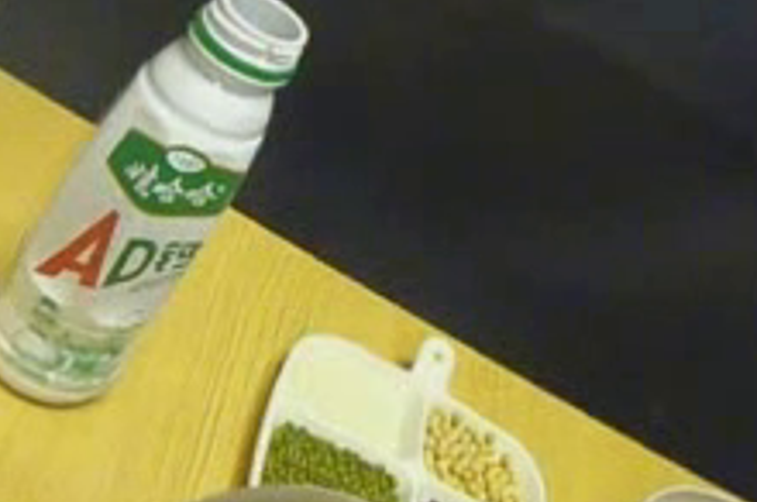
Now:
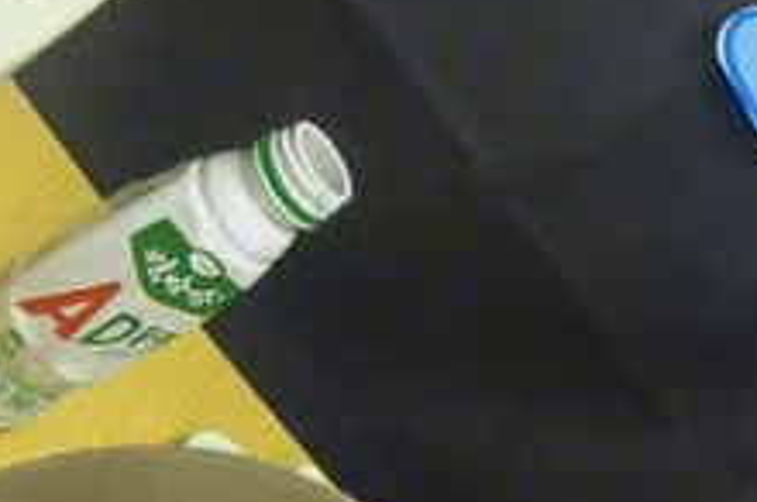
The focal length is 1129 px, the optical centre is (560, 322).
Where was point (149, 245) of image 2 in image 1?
[126, 162]
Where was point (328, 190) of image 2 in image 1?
[281, 42]
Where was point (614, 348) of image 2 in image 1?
[724, 124]
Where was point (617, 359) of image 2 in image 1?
[732, 134]
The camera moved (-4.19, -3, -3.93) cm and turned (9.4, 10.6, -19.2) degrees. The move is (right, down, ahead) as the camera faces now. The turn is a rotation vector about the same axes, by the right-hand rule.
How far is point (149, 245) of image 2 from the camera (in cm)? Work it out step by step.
Same point in image 1: (126, 162)
Lens distortion: too large to triangulate
Depth by eye ≈ 36.5 cm
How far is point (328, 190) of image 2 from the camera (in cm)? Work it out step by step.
Same point in image 1: (281, 42)
Lens distortion: too large to triangulate
Depth by eye ≈ 37.8 cm
